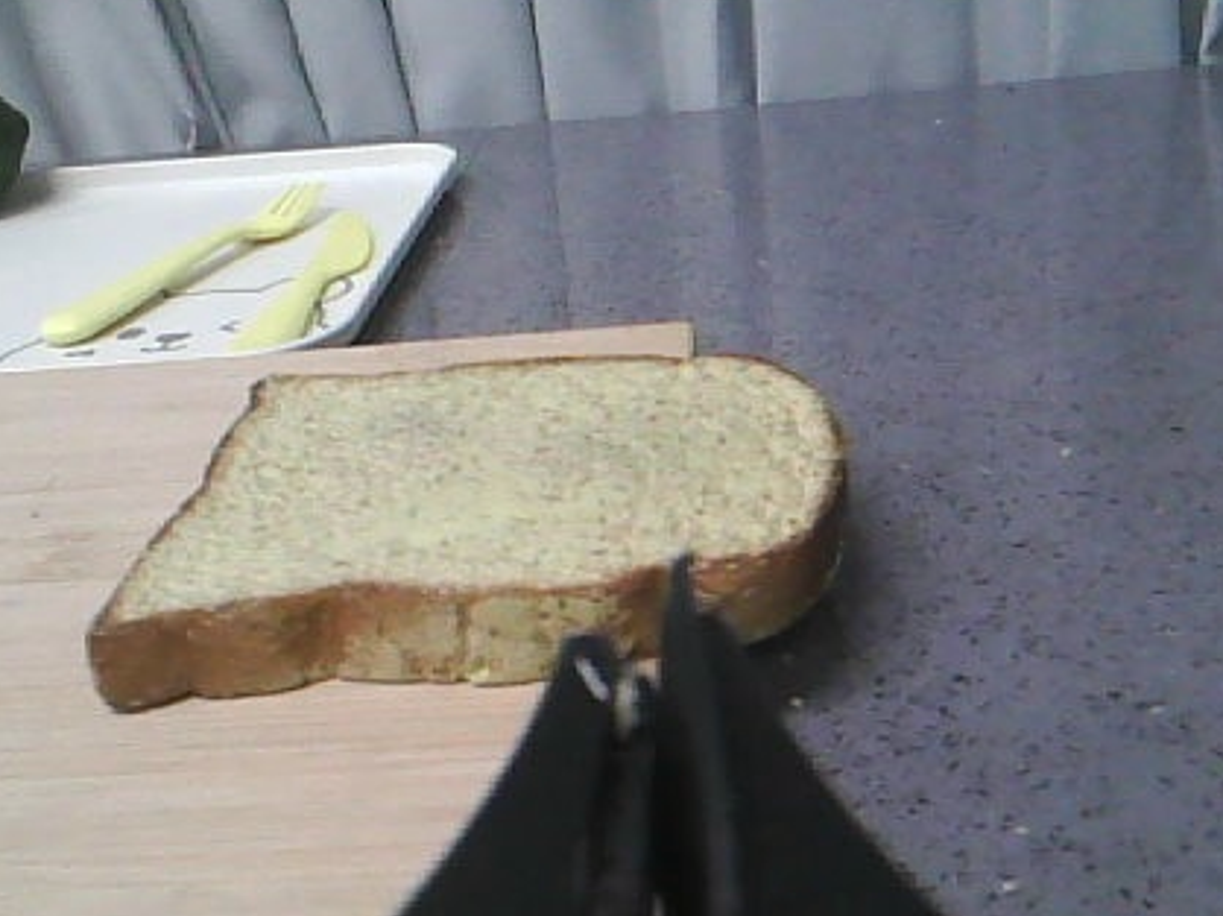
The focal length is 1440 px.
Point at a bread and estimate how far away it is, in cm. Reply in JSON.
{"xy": [501, 516], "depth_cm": 28.9}
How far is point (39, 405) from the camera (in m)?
0.41
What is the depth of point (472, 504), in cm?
29.5
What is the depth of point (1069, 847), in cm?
23.6
